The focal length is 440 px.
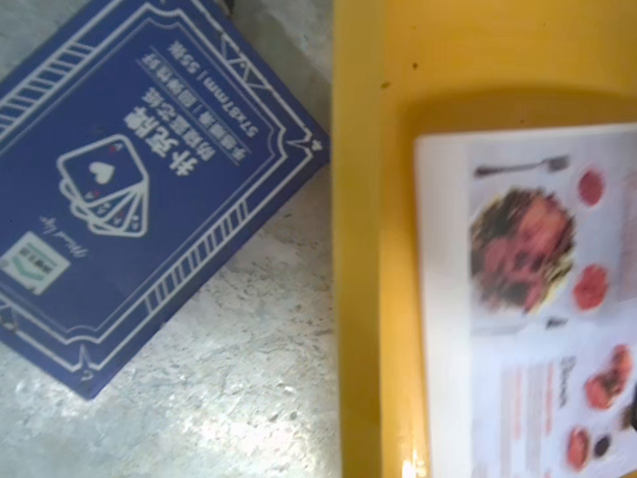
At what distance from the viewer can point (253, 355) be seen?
0.153 m

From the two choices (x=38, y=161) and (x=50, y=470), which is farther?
(x=50, y=470)

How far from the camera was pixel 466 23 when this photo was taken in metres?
0.132

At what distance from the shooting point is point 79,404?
15.1 cm

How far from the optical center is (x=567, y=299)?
14.1 centimetres

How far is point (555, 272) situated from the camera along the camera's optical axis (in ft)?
0.456

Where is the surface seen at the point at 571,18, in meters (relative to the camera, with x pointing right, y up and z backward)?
(0.083, 0.068, -0.132)

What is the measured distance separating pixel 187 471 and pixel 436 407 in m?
0.085

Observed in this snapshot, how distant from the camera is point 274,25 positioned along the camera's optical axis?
0.136 m

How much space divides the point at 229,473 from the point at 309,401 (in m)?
0.034

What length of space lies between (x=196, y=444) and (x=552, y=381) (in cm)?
12.5

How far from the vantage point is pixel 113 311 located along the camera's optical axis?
0.443 feet

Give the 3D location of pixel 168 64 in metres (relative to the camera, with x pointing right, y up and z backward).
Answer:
(-0.036, 0.041, -0.127)

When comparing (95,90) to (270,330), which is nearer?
(95,90)

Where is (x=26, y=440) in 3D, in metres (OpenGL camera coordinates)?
(-0.082, -0.056, -0.151)

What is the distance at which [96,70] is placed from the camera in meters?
0.125

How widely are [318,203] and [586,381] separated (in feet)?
0.386

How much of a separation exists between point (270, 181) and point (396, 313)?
58mm

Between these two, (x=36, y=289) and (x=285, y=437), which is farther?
(x=285, y=437)

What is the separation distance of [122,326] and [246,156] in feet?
0.181

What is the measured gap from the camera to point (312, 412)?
15.8 centimetres
